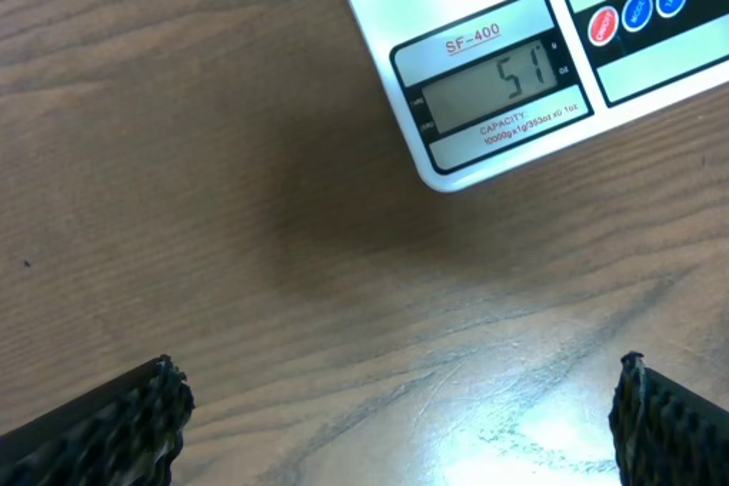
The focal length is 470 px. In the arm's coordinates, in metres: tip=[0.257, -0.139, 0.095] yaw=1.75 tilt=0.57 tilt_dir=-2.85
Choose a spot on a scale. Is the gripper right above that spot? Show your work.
Scale: at (529, 57)
Spot straight below the gripper: (414, 334)
Offset right in the picture ≈ 0.046 m
Offset up in the picture ≈ 0.110 m
Picture right, in the arm's axes = (cos(yaw), sin(yaw)) = (cos(1.75), sin(1.75)) = (-0.178, 0.984)
Picture up, in the arm's axes = (-sin(yaw), cos(yaw)) = (-0.984, -0.178)
Move = offset right · picture right + offset up · picture up = 0.046 · (-0.178, 0.984) + 0.110 · (-0.984, -0.178) = (-0.116, 0.026) m
Goal = tip + move = (0.257, -0.139) + (-0.116, 0.026) = (0.141, -0.113) m
Length of the move = √((-0.116)² + 0.026²) = 0.119 m
Lined up (within 0.02 m)? 0.119 ≥ 0.02, so no
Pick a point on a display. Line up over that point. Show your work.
Display: at (509, 77)
Spot straight below the gripper: (414, 334)
Offset right in the picture ≈ 0.038 m
Offset up in the picture ≈ 0.103 m
Picture right, in the arm's axes = (cos(yaw), sin(yaw)) = (cos(1.75), sin(1.75)) = (-0.178, 0.984)
Picture up, in the arm's axes = (-sin(yaw), cos(yaw)) = (-0.984, -0.178)
Move = offset right · picture right + offset up · picture up = 0.038 · (-0.178, 0.984) + 0.103 · (-0.984, -0.178) = (-0.108, 0.019) m
Goal = tip + move = (0.257, -0.139) + (-0.108, 0.019) = (0.149, -0.120) m
Length of the move = √((-0.108)² + 0.019²) = 0.110 m
Already lined up (within 0.02 m)? 0.110 ≥ 0.02, so no
